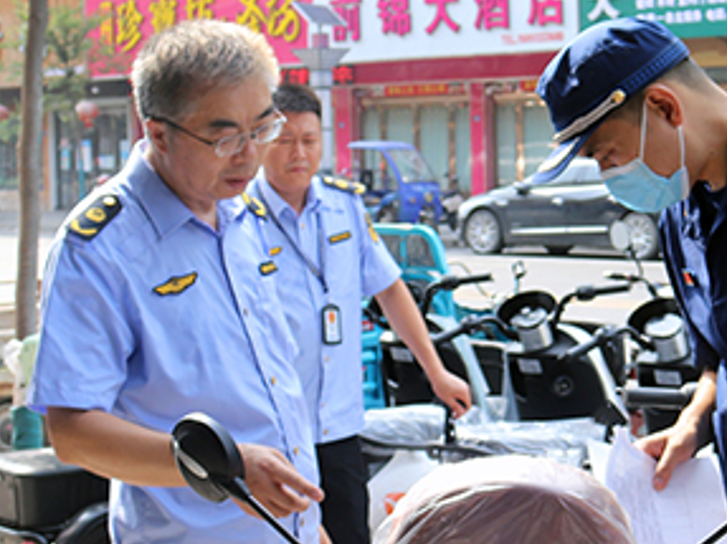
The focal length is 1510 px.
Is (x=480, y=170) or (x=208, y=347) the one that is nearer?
(x=208, y=347)

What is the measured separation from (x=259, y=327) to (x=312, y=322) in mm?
1674

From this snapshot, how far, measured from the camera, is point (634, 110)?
2838 mm

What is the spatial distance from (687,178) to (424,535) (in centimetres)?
101

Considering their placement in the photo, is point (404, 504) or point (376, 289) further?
point (376, 289)

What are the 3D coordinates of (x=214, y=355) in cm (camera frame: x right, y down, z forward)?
(-26, 15, 274)

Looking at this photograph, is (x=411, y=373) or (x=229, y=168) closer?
(x=229, y=168)

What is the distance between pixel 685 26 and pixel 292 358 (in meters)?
21.3

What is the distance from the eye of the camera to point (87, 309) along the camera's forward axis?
8.68ft

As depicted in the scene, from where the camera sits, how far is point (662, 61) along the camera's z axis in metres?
2.82

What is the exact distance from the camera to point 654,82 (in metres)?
2.82

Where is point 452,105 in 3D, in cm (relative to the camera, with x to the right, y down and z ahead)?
(166, -312, 2818)

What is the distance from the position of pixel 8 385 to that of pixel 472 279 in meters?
2.63

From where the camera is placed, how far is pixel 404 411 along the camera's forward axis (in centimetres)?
503

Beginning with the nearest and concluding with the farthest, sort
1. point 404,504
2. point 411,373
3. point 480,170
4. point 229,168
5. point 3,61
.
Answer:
point 404,504 < point 229,168 < point 411,373 < point 480,170 < point 3,61

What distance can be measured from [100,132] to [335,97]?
9.05 m

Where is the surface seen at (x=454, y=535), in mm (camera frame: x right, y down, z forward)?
(135, 387, 2223)

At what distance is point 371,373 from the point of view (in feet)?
23.5

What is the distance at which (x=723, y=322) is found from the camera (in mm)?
2864

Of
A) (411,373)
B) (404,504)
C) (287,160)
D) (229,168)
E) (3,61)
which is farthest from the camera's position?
(3,61)

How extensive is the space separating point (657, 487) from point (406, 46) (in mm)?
24893

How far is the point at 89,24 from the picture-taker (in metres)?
33.6

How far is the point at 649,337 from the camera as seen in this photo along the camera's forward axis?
609 centimetres
